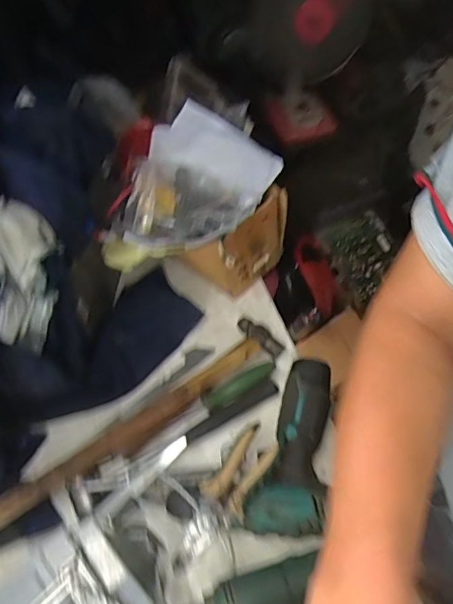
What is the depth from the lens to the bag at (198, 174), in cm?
57.7
